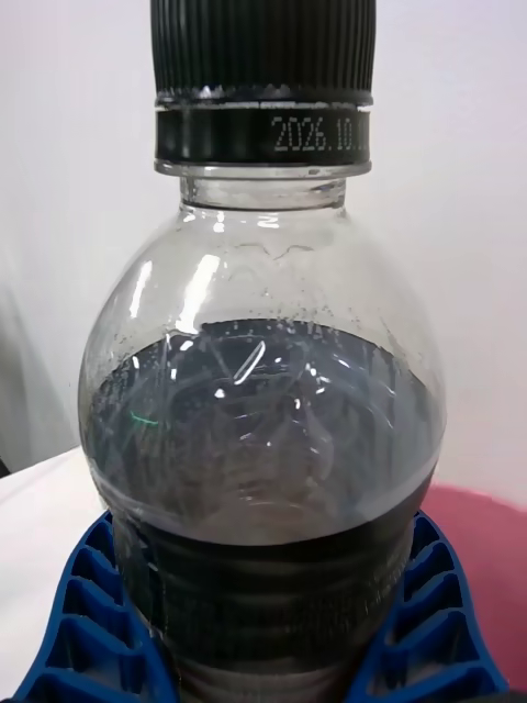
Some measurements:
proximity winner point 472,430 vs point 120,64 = Point 472,430
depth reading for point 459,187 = 0.287 m
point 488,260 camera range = 0.286 m
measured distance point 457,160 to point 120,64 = 0.461 m
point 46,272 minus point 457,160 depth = 0.626 m
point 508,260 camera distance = 0.278 m
